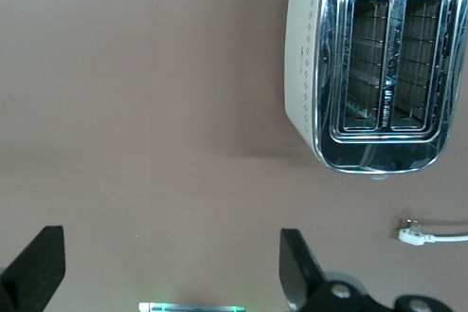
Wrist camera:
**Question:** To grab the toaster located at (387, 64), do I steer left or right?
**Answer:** right

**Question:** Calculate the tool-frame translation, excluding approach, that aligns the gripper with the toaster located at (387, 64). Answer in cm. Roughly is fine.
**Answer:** right by 21 cm / up by 7 cm

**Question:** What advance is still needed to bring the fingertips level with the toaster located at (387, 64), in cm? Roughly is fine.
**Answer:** about 23 cm

